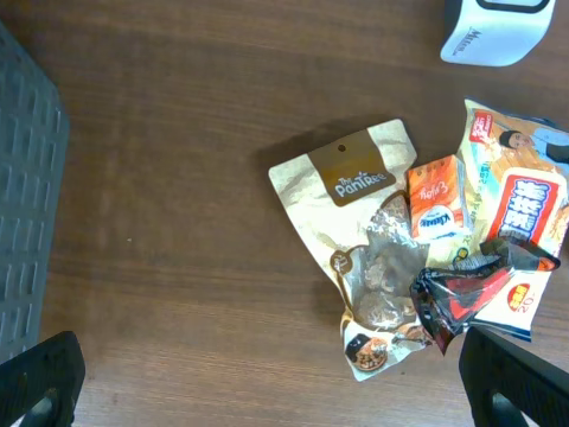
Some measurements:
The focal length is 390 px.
Wedging a spacer between the small orange packet at x=441, y=221 and the beige pouch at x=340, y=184, should it be placed just left or right of the beige pouch in the image?
right
To avoid crossing, the arm entering from the image's left edge should take which object, the beige pouch or the small orange packet at x=441, y=221?
the beige pouch
